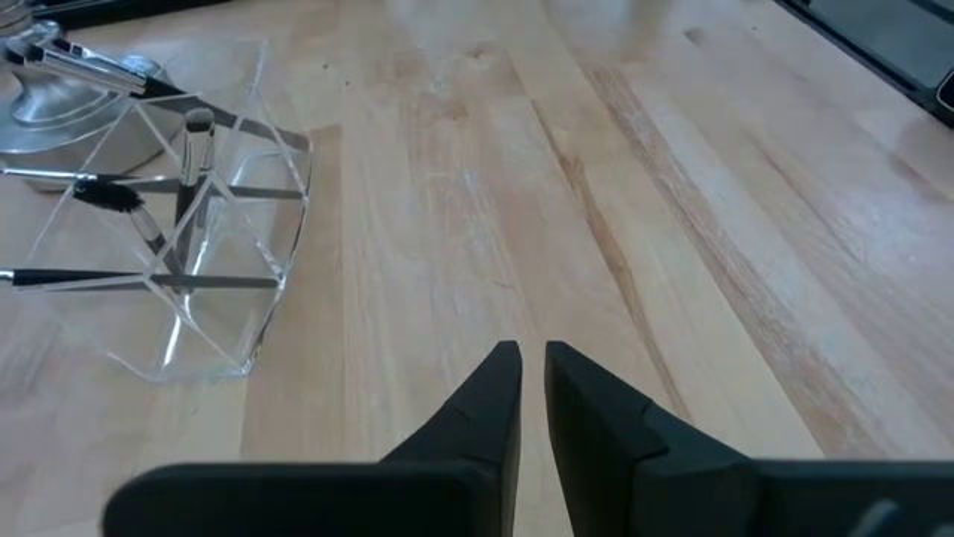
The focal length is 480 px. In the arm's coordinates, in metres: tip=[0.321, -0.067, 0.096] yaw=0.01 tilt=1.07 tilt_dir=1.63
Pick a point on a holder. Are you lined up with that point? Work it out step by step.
Holder: pixel (181, 333)
Going straight down, the gripper lands at: (531, 497)
Offset right in the image ≈ -0.180 m
Offset up in the image ≈ 0.086 m
Image right, in the arm's axes = (cos(yaw), sin(yaw)) = (cos(0.01), sin(0.01)) = (1.000, 0.010)
Image up, in the arm's axes = (-sin(yaw), cos(yaw)) = (-0.010, 1.000)
Move = offset right × image right + offset up × image up = -0.180 × (1.000, 0.010) + 0.086 × (-0.010, 1.000) = (-0.181, 0.084) m
New position = tip + move = (0.321, -0.067) + (-0.181, 0.084) = (0.140, 0.017) m
Distance to move = √((-0.181)² + 0.084²) = 0.200 m
Lined up (within 0.02 m)? 0.200 ≥ 0.02, so no
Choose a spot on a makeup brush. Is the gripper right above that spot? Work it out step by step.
Makeup brush: pixel (111, 196)
Going straight down, the gripper lands at: (531, 497)
Offset right in the image ≈ -0.116 m
Offset up in the image ≈ 0.049 m
Image right, in the arm's axes = (cos(yaw), sin(yaw)) = (cos(0.01), sin(0.01)) = (1.000, 0.010)
Image up, in the arm's axes = (-sin(yaw), cos(yaw)) = (-0.010, 1.000)
Move = offset right × image right + offset up × image up = -0.116 × (1.000, 0.010) + 0.049 × (-0.010, 1.000) = (-0.116, 0.048) m
New position = tip + move = (0.321, -0.067) + (-0.116, 0.048) = (0.205, -0.019) m
Distance to move = √((-0.116)² + 0.048²) = 0.126 m
Lined up (within 0.02 m)? 0.126 ≥ 0.02, so no
